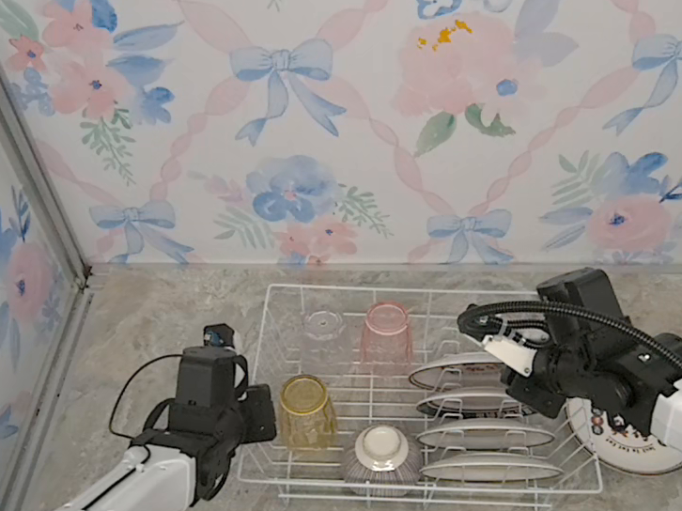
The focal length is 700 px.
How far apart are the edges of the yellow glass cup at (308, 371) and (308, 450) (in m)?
0.10
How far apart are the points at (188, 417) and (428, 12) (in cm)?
61.4
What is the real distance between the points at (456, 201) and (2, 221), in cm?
69.9
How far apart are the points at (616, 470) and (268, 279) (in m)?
0.64
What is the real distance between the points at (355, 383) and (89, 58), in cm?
59.4
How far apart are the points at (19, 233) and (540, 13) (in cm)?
83.2
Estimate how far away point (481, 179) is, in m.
1.14
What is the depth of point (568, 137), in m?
1.06
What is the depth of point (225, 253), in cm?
124.3
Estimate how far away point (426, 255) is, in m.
1.25
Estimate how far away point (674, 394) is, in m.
0.56
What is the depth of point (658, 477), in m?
0.98
